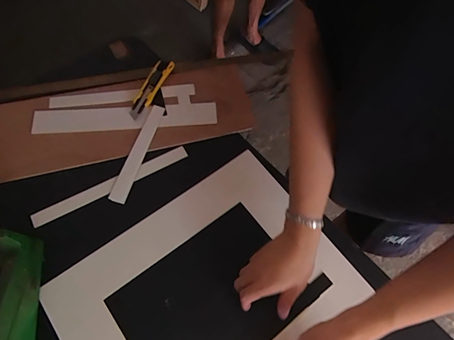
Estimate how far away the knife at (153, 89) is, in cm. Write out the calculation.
Edges: (171, 61), (133, 118)
Physical size across the line of sight ≈ 14.6 cm
Apparent size = √((171 - 133)² + (118 - 61)²) = 69 px
Focal length ≈ 330 px
Depth = focal length · physical size / apparent size = 330 · 14.6 / 69 = 69.8 cm
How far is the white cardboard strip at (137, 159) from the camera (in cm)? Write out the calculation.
Edges: (160, 106), (115, 202)
Physical size across the line of sight ≈ 20.7 cm
Apparent size = √((160 - 115)² + (202 - 106)²) = 106 px
Depth = focal length · physical size / apparent size = 330 · 20.7 / 106 = 64.4 cm
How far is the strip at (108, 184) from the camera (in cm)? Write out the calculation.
Edges: (31, 223), (185, 151)
Physical size across the line of sight ≈ 31.8 cm
Apparent size = √((185 - 31)² + (223 - 151)²) = 170 px
Depth = focal length · physical size / apparent size = 330 · 31.8 / 170 = 61.7 cm
